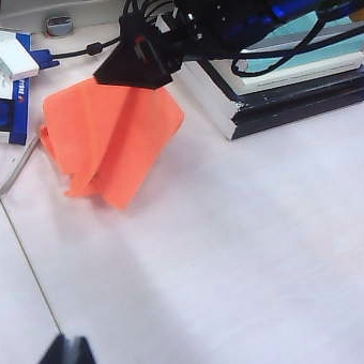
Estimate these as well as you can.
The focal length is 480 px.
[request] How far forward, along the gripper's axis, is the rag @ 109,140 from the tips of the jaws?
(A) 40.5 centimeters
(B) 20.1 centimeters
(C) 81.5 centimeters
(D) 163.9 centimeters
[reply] (A)
